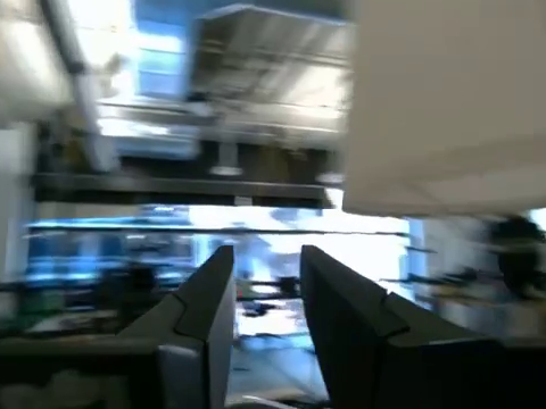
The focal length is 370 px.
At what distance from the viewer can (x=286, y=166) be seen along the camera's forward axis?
5.422 metres

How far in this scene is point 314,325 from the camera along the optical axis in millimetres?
94

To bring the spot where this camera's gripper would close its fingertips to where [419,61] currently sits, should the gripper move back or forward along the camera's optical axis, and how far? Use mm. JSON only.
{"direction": "forward", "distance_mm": 222}

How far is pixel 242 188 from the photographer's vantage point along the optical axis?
5.158 metres

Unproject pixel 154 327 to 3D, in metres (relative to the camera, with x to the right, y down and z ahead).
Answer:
(-0.020, 0.020, 0.060)

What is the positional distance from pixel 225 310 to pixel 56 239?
473.6 centimetres

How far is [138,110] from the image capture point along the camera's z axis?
426.0cm

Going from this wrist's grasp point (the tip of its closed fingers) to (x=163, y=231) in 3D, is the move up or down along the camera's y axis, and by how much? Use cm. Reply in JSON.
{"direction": "down", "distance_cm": 32.6}

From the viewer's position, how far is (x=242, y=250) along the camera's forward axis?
4950 millimetres

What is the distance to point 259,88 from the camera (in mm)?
4200

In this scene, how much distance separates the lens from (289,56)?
12.467 feet

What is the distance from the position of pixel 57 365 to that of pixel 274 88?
441.0 cm

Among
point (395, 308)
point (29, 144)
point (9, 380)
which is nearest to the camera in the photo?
point (9, 380)

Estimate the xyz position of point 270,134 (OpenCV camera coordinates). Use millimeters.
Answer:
(-52, -967, 5141)

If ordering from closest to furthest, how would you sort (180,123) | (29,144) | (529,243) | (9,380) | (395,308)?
(9,380), (395,308), (529,243), (29,144), (180,123)

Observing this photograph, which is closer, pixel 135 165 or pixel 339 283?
pixel 339 283

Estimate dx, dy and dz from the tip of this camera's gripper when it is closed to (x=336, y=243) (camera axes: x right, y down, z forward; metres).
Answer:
(0.872, 0.533, 5.220)

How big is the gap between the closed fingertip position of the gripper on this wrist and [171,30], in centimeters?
370.6

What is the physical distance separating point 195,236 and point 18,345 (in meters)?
4.899

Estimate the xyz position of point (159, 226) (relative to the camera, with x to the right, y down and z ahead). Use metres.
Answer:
(-1.468, 0.285, 4.683)

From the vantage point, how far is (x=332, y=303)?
82 mm

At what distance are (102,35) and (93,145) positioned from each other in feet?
5.080

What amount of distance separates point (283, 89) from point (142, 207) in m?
2.315

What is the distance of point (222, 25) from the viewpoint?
10.964 feet

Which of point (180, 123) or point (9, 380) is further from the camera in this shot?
point (180, 123)

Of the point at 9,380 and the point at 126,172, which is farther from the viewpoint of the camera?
the point at 126,172

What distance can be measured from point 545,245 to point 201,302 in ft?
12.896
